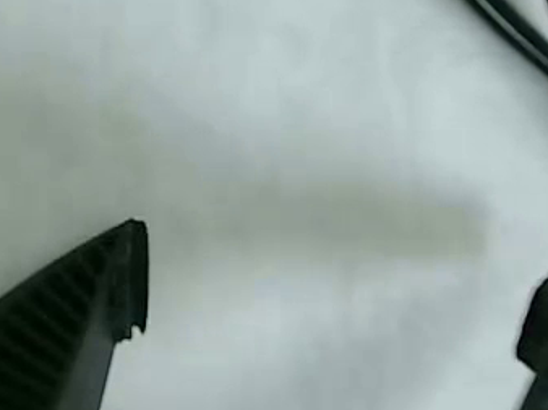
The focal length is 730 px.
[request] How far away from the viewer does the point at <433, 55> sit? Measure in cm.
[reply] About 13.0 centimetres from the camera.
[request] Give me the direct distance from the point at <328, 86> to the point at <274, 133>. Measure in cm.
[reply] Just about 1.2 centimetres.
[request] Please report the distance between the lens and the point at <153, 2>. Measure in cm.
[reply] Approximately 11.8 centimetres.
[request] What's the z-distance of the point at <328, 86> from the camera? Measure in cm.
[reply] Its depth is about 12.8 centimetres.
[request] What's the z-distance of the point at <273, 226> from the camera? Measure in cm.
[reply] Approximately 13.3 centimetres.
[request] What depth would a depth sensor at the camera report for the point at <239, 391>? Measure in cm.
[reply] 14.2 centimetres, roughly.
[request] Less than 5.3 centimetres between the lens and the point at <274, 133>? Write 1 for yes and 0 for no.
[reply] 0
